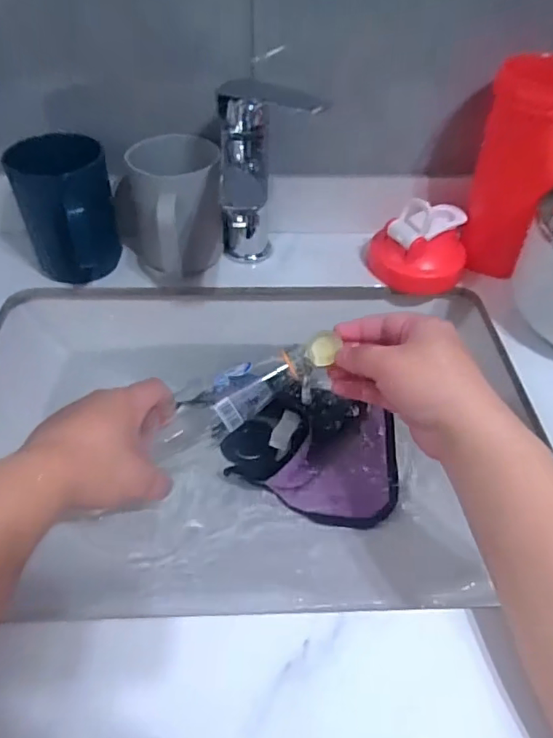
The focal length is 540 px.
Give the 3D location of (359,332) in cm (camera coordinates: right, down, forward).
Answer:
(6.4, -2.8, 41.9)

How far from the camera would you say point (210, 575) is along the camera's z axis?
42.3 cm

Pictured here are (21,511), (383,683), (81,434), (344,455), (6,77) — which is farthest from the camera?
(6,77)

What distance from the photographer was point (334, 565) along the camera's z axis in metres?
0.43

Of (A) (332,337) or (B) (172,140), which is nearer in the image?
(A) (332,337)

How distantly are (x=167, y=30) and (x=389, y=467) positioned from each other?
530 mm

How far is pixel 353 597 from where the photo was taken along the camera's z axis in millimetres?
402

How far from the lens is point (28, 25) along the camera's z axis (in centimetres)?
54.0

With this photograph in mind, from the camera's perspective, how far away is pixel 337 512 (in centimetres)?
47.0

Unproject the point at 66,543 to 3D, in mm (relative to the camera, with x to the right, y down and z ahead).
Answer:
(-164, 136, 422)

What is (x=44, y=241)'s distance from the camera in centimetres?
48.3

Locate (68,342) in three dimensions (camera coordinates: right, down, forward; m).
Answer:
(-0.217, -0.028, 0.563)

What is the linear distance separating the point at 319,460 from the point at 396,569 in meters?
0.12

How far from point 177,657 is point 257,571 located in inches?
5.64

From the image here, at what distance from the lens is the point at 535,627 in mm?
275

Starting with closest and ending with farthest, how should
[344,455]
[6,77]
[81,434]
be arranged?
[81,434]
[344,455]
[6,77]

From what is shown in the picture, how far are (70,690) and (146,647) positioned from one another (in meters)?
0.04

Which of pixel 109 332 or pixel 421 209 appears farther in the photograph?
pixel 109 332

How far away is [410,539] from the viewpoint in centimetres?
43.9

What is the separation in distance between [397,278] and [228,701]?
37.7 cm

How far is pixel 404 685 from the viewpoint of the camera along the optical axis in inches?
11.26

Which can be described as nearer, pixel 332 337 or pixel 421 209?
pixel 332 337

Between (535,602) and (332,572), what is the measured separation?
17.6cm
